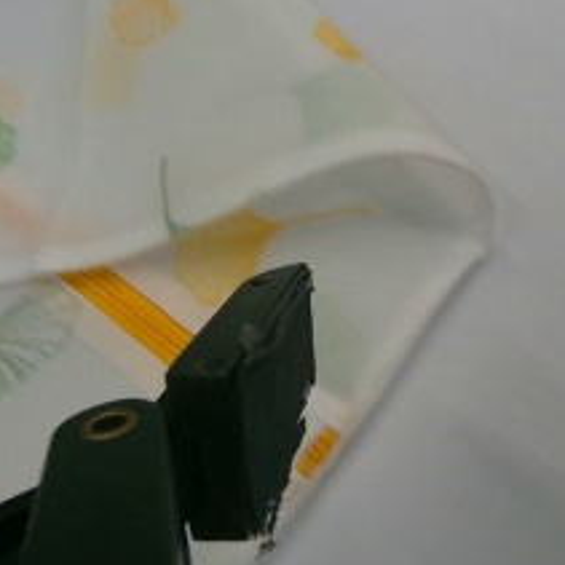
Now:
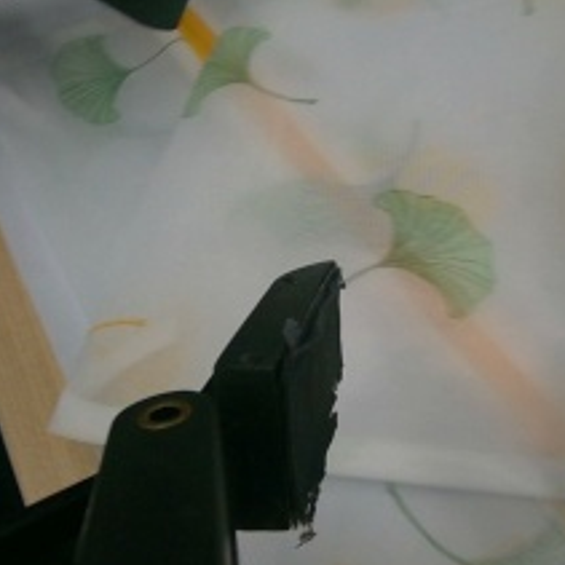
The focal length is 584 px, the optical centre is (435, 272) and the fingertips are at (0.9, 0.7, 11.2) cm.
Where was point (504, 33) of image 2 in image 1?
out of view
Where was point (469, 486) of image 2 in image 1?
out of view
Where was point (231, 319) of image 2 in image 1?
out of view
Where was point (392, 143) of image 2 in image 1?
out of view
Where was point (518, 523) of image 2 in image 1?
out of view
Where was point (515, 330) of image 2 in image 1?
[23, 182]
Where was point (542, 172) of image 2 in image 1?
[68, 72]
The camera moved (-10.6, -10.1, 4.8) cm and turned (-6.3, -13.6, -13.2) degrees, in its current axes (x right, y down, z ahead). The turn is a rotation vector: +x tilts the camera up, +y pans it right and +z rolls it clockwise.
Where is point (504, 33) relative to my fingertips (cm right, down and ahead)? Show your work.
In image 1: out of view, so can't triangulate
Depth by eye ≈ 25.0 cm
Right of the camera = (x - centre x) × depth / focal length = (504 - 435) × 25.0 / 584 = 3.0 cm
Down from the camera = (y - centre y) × depth / focal length = (33 - 272) × 25.0 / 584 = -10.2 cm
Offset = (right, down, depth) - fingertips = (3.0, -10.2, 25.0) - (0.9, 0.7, 11.2) = (2.1, -10.9, 13.8) cm
Would the fingertips close on that exact spot? no
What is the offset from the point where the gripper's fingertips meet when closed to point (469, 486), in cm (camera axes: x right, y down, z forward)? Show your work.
In image 1: out of view, so can't triangulate
Depth by eye ≈ 15.7 cm
Right of the camera = (x - centre x) × depth / focal length = (469 - 435) × 15.7 / 584 = 0.9 cm
Down from the camera = (y - centre y) × depth / focal length = (486 - 272) × 15.7 / 584 = 5.8 cm
Offset = (right, down, depth) - fingertips = (0.9, 5.8, 15.7) - (0.9, 0.7, 11.2) = (0.0, 5.1, 4.5) cm
Would the fingertips close on that exact spot? no
